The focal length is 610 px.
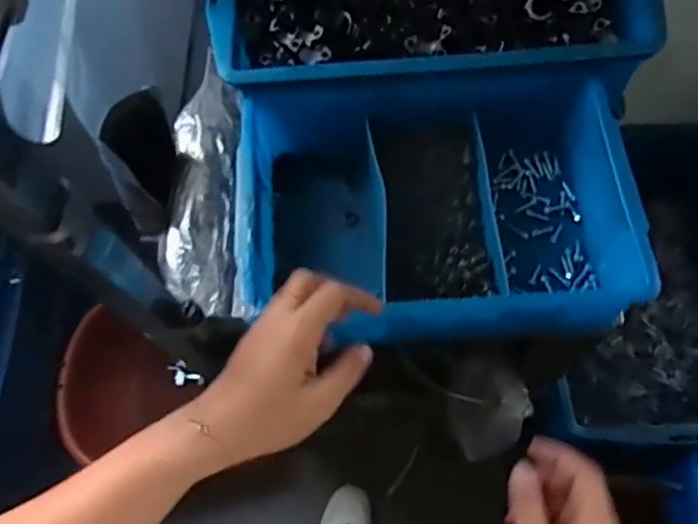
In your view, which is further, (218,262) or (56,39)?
(218,262)

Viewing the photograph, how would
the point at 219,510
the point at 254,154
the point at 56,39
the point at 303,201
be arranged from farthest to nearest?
the point at 219,510 → the point at 303,201 → the point at 254,154 → the point at 56,39

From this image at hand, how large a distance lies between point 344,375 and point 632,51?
414 mm

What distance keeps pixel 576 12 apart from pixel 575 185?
0.172 meters

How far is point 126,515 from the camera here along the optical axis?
1.124ft

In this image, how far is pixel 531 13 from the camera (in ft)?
2.000

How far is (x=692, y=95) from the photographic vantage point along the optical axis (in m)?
1.243

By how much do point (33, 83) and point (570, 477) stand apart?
0.475 m

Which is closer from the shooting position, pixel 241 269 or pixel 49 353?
pixel 241 269

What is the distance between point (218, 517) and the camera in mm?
1332

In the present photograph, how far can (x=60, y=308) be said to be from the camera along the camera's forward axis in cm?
134.1

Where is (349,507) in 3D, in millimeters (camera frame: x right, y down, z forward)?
(1, 547, 1347)

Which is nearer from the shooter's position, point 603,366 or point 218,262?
point 218,262

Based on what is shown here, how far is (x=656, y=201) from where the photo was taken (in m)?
1.340

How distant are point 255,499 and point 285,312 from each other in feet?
3.577

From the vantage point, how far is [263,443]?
0.360 meters

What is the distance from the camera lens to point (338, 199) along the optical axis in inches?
25.08

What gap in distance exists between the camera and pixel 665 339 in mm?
1236

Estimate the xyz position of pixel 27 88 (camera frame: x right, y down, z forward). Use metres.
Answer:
(-0.233, -0.126, 0.443)

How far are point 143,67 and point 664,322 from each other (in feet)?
3.610

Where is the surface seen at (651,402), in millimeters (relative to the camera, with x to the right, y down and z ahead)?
(618, 286, 1225)

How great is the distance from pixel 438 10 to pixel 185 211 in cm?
33.3

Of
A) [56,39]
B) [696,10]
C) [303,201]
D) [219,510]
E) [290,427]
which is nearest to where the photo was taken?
[290,427]
